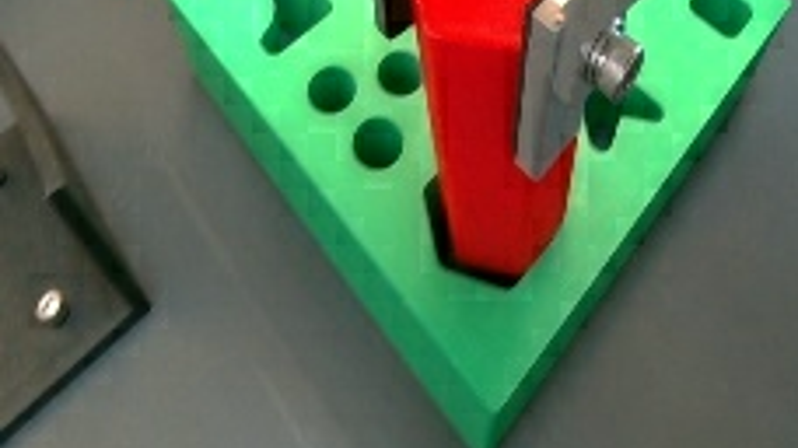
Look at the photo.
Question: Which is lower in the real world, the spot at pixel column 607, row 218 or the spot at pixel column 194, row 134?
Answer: spot at pixel column 194, row 134

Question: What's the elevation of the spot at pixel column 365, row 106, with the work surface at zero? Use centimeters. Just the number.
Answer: 5.0

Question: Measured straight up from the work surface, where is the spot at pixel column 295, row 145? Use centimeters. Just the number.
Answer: 5.0

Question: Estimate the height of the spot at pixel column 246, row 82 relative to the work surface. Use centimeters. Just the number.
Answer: 5.0

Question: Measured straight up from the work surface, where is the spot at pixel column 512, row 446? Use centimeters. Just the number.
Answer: 0.0

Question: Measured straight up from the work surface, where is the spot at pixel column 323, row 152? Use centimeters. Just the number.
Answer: 5.0

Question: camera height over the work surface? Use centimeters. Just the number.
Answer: 23.3

